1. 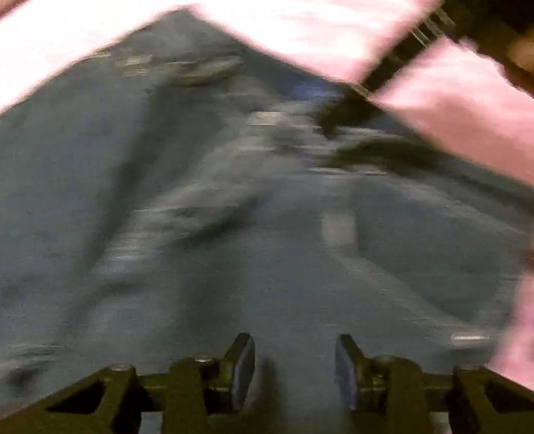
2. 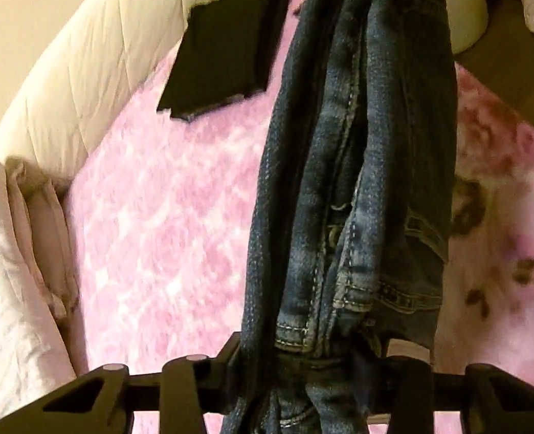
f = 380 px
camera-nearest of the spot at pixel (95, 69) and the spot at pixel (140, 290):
The spot at pixel (140, 290).
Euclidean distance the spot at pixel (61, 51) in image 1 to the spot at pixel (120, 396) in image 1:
439 mm.
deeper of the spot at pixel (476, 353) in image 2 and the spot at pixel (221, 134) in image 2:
The spot at pixel (221, 134) in image 2.
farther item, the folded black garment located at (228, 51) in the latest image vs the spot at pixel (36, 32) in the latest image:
The spot at pixel (36, 32) in the latest image.
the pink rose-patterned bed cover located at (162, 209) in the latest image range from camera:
657 mm.
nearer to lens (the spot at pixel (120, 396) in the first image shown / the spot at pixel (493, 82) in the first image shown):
The spot at pixel (120, 396) in the first image shown.
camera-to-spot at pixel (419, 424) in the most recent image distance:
64 mm.
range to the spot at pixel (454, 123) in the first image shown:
314 mm.
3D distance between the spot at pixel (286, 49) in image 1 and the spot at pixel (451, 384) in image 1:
343 mm.
